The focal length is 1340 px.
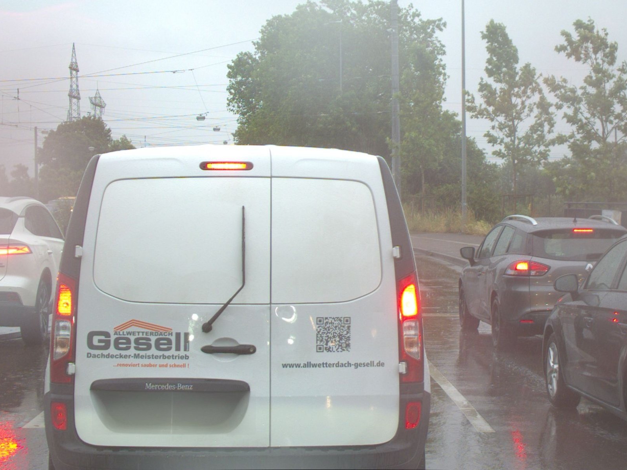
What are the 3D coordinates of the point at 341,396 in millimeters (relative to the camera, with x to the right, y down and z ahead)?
(121, 689, 5776)

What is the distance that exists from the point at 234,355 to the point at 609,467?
3161 mm

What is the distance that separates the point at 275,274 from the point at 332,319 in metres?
0.32

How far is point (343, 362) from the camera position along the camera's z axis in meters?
5.79

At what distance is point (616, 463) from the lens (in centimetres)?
737

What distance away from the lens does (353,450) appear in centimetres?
577

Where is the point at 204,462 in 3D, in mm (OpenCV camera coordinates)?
(-463, 963, 5721)

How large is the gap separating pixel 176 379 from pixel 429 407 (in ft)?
3.61

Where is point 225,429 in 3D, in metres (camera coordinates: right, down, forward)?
(-0.38, 0.82, 5.74)

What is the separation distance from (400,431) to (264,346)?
0.70 meters

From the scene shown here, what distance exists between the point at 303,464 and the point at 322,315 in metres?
0.64

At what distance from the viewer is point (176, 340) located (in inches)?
227

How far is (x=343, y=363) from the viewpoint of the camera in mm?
5805

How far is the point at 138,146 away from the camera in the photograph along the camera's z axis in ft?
18.9

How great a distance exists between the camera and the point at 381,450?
5813mm

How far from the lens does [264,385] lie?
5767 mm

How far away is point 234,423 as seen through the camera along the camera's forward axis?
5751 mm

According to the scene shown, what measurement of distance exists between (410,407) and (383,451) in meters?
0.22
